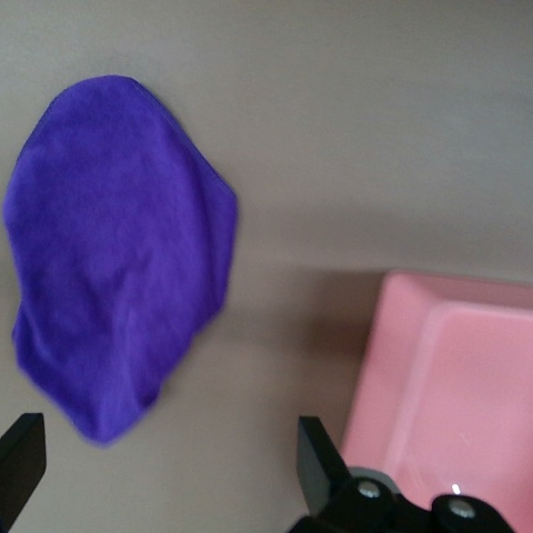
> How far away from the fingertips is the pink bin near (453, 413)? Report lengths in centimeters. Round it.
34
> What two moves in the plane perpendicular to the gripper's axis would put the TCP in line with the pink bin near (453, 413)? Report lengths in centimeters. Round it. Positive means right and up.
24, -10
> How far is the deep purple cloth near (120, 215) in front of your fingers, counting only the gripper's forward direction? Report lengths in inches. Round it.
8
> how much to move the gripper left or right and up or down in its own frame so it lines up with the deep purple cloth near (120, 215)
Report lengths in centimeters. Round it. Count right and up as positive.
-6, 8
